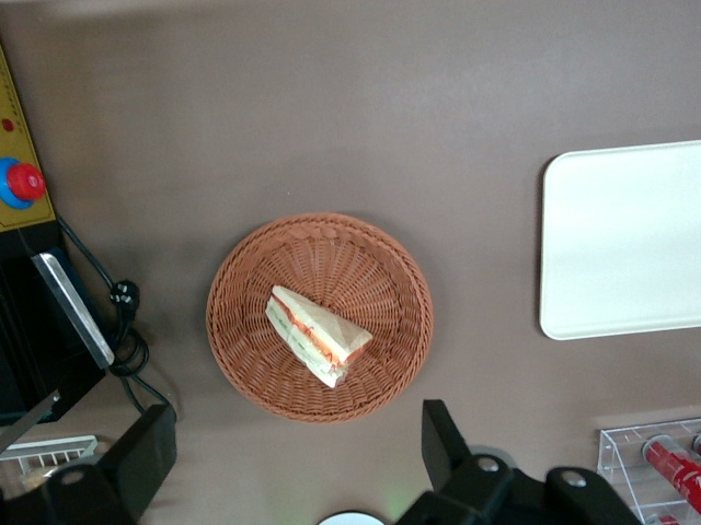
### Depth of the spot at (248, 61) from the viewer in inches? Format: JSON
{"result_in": 20.3}

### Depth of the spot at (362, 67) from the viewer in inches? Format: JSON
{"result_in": 20.4}

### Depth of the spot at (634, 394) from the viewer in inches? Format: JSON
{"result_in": 25.7}

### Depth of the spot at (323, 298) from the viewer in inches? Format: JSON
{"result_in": 22.8}

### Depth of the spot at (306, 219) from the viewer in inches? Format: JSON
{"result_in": 20.2}

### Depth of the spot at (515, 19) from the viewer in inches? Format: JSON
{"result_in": 20.0}

